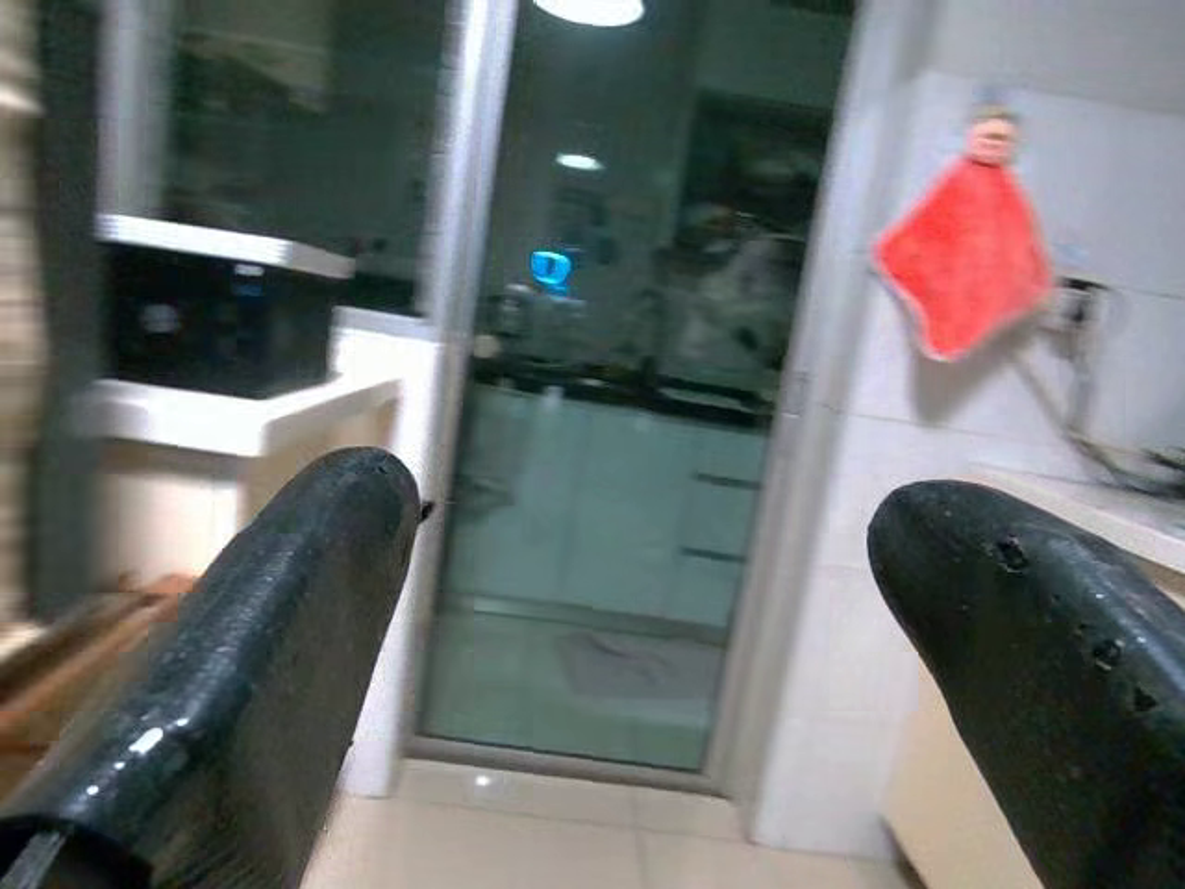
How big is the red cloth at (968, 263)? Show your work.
Physical span ~ 19.4 cm
Edges: (924, 196), (1008, 323)
Span in the image = sqrt((1008 - 924)**2 + (323 - 196)**2) = 152 px
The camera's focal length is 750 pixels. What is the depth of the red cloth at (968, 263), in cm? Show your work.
Depth = focal length * physical span / span in the image = 750 * 19.4 / 152 = 95.7 cm
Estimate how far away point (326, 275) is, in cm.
85.1
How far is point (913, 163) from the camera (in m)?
0.986
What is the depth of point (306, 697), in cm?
6.8
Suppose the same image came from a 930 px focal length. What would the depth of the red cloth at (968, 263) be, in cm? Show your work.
Depth = focal length * physical span / span in the image = 930 * 19.4 / 152 = 118.7 cm
